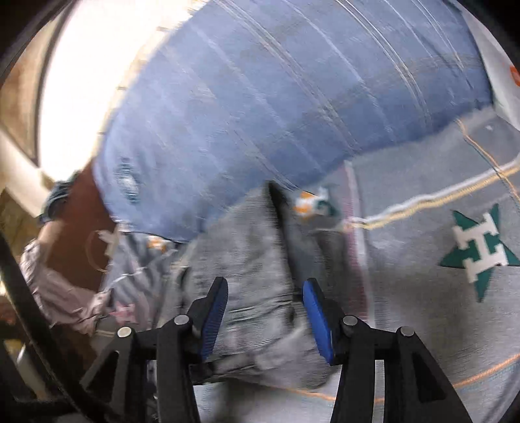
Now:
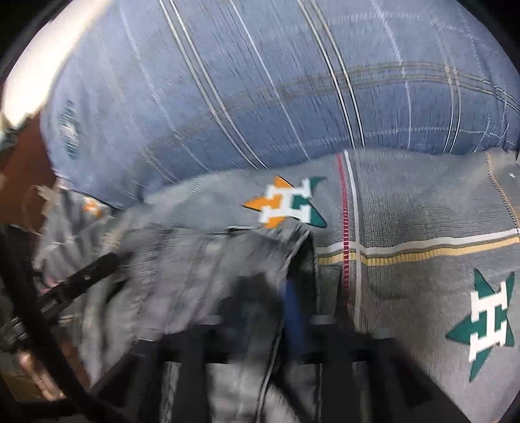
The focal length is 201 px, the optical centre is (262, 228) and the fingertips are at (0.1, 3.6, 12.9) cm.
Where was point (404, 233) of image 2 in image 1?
[393, 201]
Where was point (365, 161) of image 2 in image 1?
[362, 164]
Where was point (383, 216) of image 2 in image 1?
[377, 195]
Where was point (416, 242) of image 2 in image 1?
[401, 205]
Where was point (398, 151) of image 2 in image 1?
[387, 148]
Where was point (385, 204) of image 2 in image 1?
[378, 187]
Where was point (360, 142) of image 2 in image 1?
[357, 150]
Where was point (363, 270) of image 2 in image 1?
[364, 233]
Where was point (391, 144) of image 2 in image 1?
[380, 144]
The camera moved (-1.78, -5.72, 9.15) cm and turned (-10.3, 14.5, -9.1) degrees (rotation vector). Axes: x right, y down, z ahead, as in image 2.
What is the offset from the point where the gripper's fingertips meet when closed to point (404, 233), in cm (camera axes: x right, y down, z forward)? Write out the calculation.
Match in image 1: (393, 201)
Lens distortion: significant, but it mostly cancels in the depth
Without the rotation = (393, 201) rotated by (10.3, -14.5, 9.1) degrees = (337, 184)
Shift in x = 337 − 404 = -67 px
Pixels from centre = 337 − 262 = 75 px
Depth = (focal length × move right − pixels from centre × move ahead) / shift = (201 × (-1.78) − 75 × 9.15) / (-67) = (-357.78 − 686.25) / (-67) = -1044.03 / (-67) = 15.6 cm
Right of the camera ≈ 13.5 cm
Down from the camera ≈ 0.5 cm
From the fingertips = (right, down, depth) − fingertips = (13.5, 0.5, 15.6) − (0.1, 3.6, 12.9) = (13.4, -3.1, 2.7) cm
If I closed now, would that point be between the fingertips? no
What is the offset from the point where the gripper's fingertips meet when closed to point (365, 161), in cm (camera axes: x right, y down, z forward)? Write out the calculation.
Match in image 1: (362, 164)
Lens distortion: too large to triangulate
Depth ≈ 22.1 cm
Right of the camera ≈ 13.0 cm
Down from the camera ≈ -8.5 cm
From the fingertips = (right, down, depth) − fingertips = (13.0, -8.5, 22.1) − (0.1, 3.6, 12.9) = (12.9, -12.1, 9.2) cm
If I closed now, would that point be between the fingertips? no
